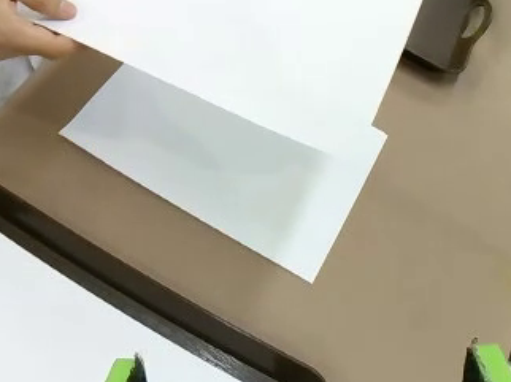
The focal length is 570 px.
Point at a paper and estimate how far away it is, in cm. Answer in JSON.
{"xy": [281, 194], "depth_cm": 58.9}
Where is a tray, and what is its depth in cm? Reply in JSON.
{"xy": [454, 18], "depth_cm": 78.8}
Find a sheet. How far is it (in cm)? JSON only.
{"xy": [281, 22], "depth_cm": 42.3}
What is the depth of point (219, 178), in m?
0.579
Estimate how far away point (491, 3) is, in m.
0.774
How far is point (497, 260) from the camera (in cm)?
61.2
